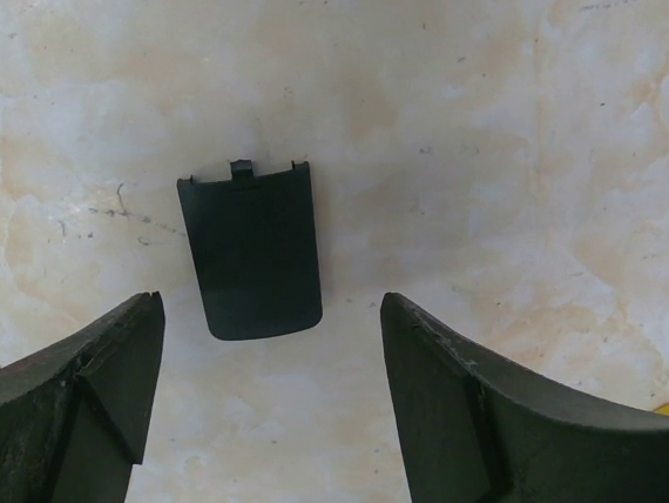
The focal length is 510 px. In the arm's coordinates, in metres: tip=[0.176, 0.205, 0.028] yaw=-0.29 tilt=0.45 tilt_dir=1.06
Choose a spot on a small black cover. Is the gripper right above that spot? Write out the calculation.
Small black cover: at (249, 213)
Where the gripper would land: (264, 283)
Error right in the picture: about -0.004 m
Error up in the picture: about 0.025 m
Picture right, in the arm's axes = (cos(yaw), sin(yaw)) = (cos(-0.29), sin(-0.29)) = (0.958, -0.286)
Picture up, in the arm's axes = (-sin(yaw), cos(yaw)) = (0.286, 0.958)
Move = error right * picture right + error up * picture up = -0.004 * (0.958, -0.286) + 0.025 * (0.286, 0.958) = (0.003, 0.025) m
Target = tip + move = (0.176, 0.205) + (0.003, 0.025) = (0.179, 0.230) m
Distance to move = sqrt(0.003^2 + 0.025^2) = 0.025 m
Lined up (within 0.02 m)? 0.025 >= 0.02, so no
